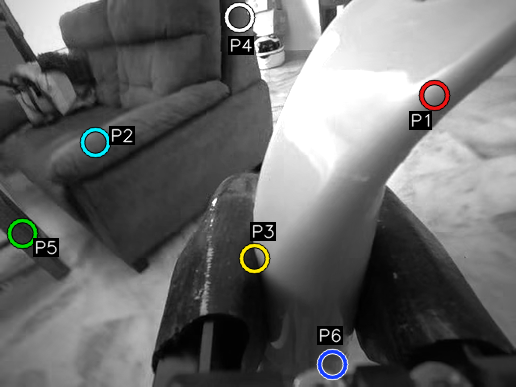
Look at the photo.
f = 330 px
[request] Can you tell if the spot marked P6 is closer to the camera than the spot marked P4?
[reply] Yes.
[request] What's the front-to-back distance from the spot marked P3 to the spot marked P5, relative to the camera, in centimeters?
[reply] 114.0 centimetres.
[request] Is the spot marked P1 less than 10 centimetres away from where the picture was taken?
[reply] Yes.
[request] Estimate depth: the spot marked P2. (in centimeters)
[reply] 97.2 centimetres.
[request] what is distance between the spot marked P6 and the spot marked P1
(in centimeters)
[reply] 6.0 centimetres.
